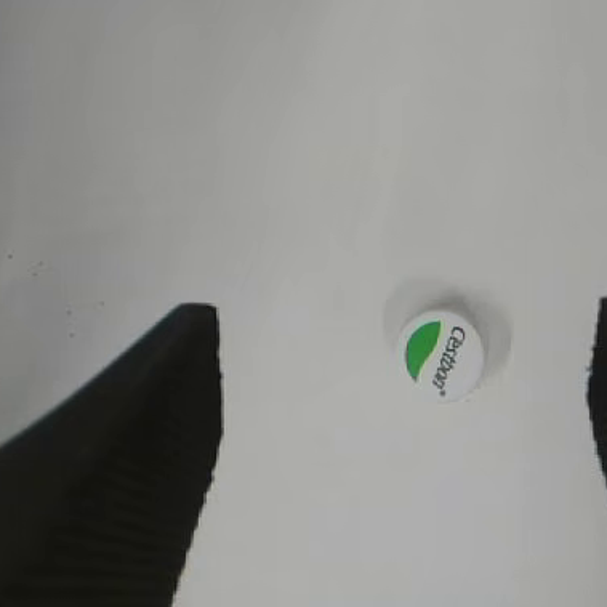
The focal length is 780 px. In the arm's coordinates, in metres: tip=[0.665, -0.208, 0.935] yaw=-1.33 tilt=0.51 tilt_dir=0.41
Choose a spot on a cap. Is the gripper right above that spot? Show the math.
Cap: pixel (439, 356)
Where the gripper would land: (440, 303)
Error right in the image: about 0.000 m
Error up in the image: about -0.017 m
Image right, in the arm's axes = (cos(yaw), sin(yaw)) = (cos(-1.33), sin(-1.33)) = (0.238, -0.971)
Image up, in the arm's axes = (-sin(yaw), cos(yaw)) = (0.971, 0.238)
Move = error right * image right + error up * image up = 0.000 * (0.238, -0.971) + (-0.017) * (0.971, 0.238) = (-0.017, -0.004) m
Target = tip + move = (0.665, -0.208) + (-0.017, -0.004) = (0.648, -0.212) m
Length of the move = sqrt((-0.017)^2 + (-0.004)^2) = 0.017 m
Lined up (within 0.02 m)? 0.017 < 0.02, so yes
